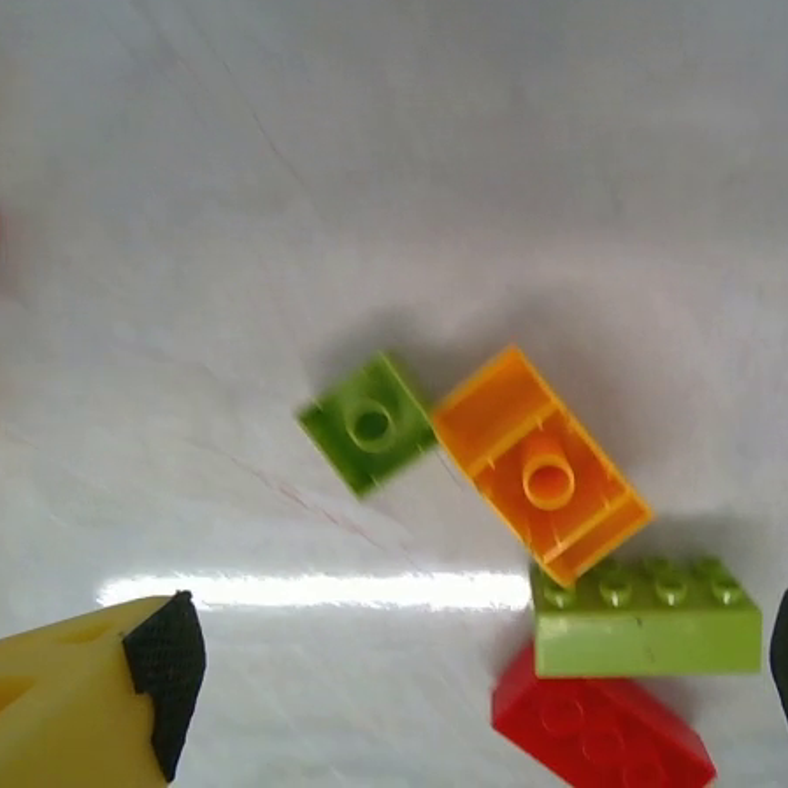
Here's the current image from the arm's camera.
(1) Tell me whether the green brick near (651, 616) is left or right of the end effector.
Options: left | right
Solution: right
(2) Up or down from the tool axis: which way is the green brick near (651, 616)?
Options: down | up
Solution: down
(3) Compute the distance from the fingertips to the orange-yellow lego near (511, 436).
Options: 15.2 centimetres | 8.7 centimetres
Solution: 8.7 centimetres
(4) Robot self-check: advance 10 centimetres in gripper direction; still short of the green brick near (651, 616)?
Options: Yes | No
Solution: No
